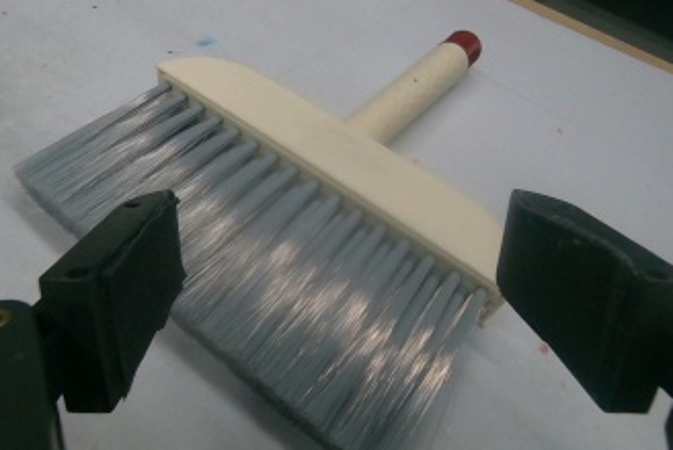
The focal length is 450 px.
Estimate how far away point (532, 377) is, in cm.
15.2
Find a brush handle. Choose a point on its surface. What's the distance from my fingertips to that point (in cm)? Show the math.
Where the fingertips would meet: pixel (340, 229), depth: about 11.2 cm
Brush handle: pixel (403, 99), depth: about 21.3 cm
Forward = object depth - fingertip depth = 21.3 - 11.2 = 10.1 cm
Right of the fingertips: about 3.8 cm
Down from the fingertips: about -5.6 cm
Distance = sqrt(forward^2 + right^2 + down^2) = sqrt(10.1^2 + 3.8^2 + (-5.6)^2) = 12.2 cm
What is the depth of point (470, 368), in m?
0.15
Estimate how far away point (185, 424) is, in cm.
12.2
